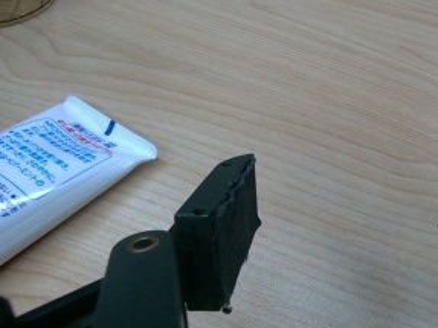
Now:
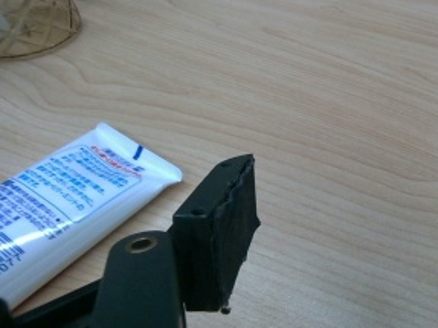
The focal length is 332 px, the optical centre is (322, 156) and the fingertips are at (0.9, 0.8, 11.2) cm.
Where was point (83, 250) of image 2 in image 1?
[44, 230]
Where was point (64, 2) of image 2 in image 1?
out of view
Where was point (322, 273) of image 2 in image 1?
[305, 257]
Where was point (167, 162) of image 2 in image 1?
[140, 138]
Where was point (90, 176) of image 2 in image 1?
[54, 150]
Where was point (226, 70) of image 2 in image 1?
[210, 45]
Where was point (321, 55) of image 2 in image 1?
[311, 31]
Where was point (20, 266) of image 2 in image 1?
out of view
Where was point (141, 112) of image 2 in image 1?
[116, 86]
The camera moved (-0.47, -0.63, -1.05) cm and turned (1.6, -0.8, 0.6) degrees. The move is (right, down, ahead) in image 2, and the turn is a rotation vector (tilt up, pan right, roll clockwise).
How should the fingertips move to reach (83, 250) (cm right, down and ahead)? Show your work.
Same point in image 1: (44, 230)
Lens distortion: small
Without the rotation = (44, 230) rotated by (-1.6, 0.8, -0.6) degrees = (51, 242)
Shift in x = 51 - 83 = -32 px
Pixels from centre = 51 - 322 = -271 px
Depth = (focal length · move right - pixels from centre · move ahead) / shift = (332 · (-0.47) - (-271) · (-1.05)) / (-32) = (-156.04 - 284.55) / (-32) = -440.59 / (-32) = 13.8 cm
Right of the camera = (x - centre x) · depth / focal length = (83 - 322) · 13.8 / 332 = -9.9 cm
Down from the camera = (y - centre y) · depth / focal length = (250 - 156) · 13.8 / 332 = 3.9 cm
Offset = (right, down, depth) - fingertips = (-9.9, 3.9, 13.8) - (0.9, 0.8, 11.2) = (-10.8, 3.1, 2.6) cm
Between the fingers? no
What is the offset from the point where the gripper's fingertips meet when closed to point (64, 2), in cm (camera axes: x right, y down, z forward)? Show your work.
Same point in image 1: out of view, so can't triangulate
Depth by eye ≈ 22.7 cm
Right of the camera ≈ -17.8 cm
Down from the camera ≈ -10.7 cm
Offset = (right, down, depth) - fingertips = (-17.8, -10.7, 22.7) - (0.9, 0.8, 11.2) = (-18.7, -11.5, 11.5) cm
Between the fingers? no
